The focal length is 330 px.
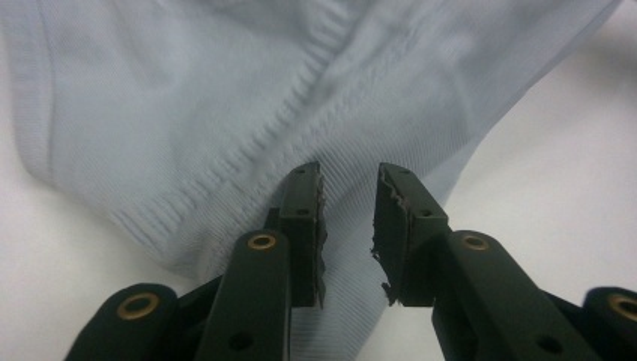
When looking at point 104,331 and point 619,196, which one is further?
point 619,196

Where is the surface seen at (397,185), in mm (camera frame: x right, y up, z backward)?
(21, -1, -88)

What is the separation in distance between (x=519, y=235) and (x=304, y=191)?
0.130 meters

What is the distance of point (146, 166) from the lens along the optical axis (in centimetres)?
11.6

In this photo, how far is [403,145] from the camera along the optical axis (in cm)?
12.5

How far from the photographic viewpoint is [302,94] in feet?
0.439

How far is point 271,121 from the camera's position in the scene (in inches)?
5.02

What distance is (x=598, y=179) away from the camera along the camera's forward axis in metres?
0.191

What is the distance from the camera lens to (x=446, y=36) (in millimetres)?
136

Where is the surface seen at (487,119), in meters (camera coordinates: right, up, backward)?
(0.078, 0.028, -0.150)

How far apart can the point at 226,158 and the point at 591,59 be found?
0.304m

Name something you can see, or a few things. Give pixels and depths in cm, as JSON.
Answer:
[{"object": "fabric", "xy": [226, 98], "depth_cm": 13.7}]

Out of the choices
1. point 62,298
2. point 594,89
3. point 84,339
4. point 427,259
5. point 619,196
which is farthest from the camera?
point 594,89

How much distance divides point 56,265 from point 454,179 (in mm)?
177

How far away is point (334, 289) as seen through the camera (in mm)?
104

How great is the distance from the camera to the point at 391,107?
0.409ft

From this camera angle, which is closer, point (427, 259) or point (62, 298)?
point (427, 259)

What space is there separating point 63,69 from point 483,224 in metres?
0.197
